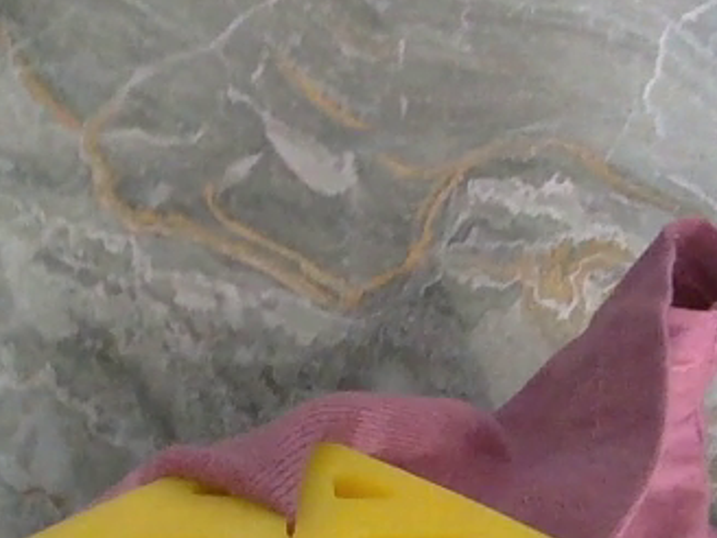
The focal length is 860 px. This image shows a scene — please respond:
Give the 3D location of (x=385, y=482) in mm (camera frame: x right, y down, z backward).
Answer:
(2, 20, -84)

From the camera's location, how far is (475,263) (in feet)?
0.809

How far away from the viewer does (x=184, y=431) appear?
219 mm

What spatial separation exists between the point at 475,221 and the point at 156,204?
90mm

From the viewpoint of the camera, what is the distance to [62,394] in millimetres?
210

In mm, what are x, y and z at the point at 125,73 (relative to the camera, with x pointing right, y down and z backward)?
(-62, -52, -220)

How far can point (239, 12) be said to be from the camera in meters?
0.231

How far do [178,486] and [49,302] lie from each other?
0.142 m

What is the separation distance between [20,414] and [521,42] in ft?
0.571

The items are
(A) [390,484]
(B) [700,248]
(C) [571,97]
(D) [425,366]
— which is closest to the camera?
(A) [390,484]

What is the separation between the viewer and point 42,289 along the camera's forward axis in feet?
0.689

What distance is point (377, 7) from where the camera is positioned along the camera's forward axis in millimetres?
243

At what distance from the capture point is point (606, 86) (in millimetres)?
264

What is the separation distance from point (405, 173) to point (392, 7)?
0.161 ft

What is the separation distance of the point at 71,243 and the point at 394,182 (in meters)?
0.089

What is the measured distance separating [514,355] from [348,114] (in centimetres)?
8.1

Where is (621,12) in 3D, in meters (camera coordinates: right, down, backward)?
(0.082, -0.080, -0.268)

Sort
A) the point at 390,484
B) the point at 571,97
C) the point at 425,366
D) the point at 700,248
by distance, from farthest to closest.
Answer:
the point at 571,97, the point at 425,366, the point at 700,248, the point at 390,484

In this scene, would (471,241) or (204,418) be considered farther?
(471,241)

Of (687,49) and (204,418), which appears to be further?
(687,49)

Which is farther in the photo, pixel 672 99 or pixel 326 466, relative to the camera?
pixel 672 99

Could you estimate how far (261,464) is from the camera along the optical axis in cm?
8.5

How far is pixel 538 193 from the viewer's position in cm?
25.4
